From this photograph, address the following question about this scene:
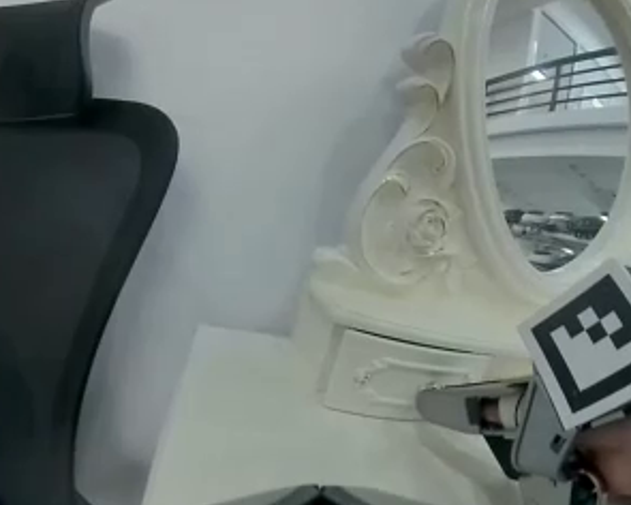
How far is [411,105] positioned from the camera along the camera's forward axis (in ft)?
1.28

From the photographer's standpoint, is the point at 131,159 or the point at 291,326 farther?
the point at 291,326

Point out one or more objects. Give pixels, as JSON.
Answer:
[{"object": "black office chair", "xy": [11, 247]}, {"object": "carved mirror", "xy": [565, 97]}]

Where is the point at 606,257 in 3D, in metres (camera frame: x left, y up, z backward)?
(-0.555, 0.017, -0.505)

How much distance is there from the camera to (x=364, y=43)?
44.4 centimetres

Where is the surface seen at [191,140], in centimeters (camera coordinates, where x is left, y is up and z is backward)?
(16.3, 15.5, -42.1)

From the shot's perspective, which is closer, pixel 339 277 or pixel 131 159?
pixel 131 159

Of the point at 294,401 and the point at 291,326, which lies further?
the point at 291,326

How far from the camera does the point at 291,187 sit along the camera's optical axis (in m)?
0.45

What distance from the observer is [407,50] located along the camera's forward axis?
0.39 m

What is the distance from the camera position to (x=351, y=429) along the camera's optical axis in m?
0.25

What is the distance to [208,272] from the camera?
1.441ft

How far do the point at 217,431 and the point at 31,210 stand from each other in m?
0.30

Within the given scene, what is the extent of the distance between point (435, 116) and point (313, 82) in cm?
17.1

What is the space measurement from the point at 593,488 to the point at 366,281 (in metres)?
0.31

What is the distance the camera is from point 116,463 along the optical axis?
16.01 inches

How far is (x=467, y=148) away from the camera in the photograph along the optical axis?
38.9 centimetres

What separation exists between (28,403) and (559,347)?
0.44m
